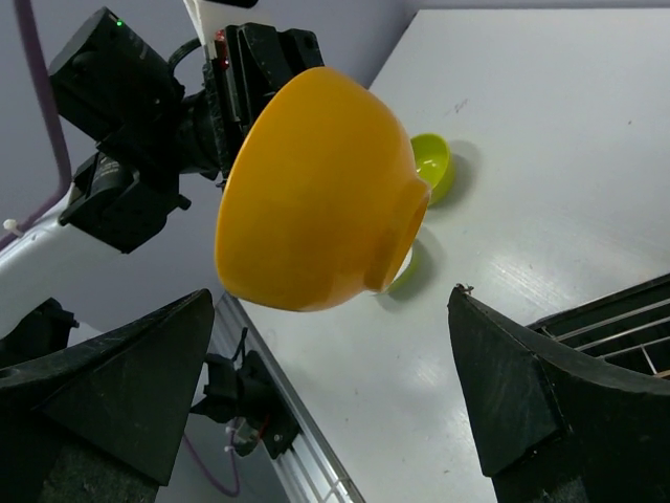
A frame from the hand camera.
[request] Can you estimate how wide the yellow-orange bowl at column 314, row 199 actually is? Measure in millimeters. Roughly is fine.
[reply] 74
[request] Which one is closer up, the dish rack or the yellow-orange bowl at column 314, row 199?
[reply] yellow-orange bowl
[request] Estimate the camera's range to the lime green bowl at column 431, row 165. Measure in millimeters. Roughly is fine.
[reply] 621
